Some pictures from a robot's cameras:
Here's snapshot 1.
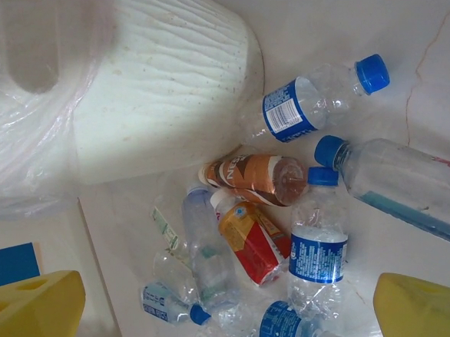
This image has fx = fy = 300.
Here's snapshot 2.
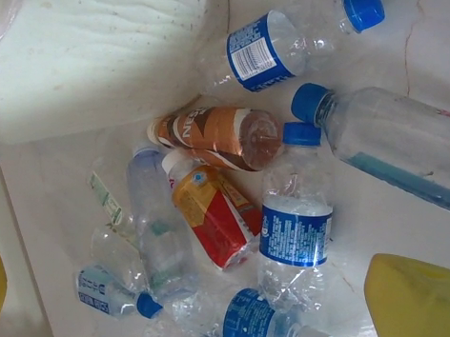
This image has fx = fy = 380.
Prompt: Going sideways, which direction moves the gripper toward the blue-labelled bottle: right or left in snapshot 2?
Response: Right.

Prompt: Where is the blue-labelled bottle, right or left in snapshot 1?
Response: Right.

